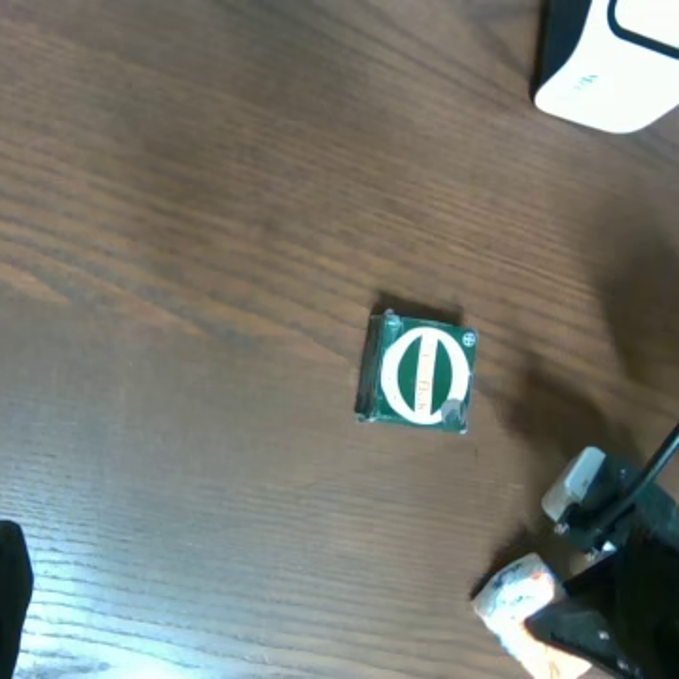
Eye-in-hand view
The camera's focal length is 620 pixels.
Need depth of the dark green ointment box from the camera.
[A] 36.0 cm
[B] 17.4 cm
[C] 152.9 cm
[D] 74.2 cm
A

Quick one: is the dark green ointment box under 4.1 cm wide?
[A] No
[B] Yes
A

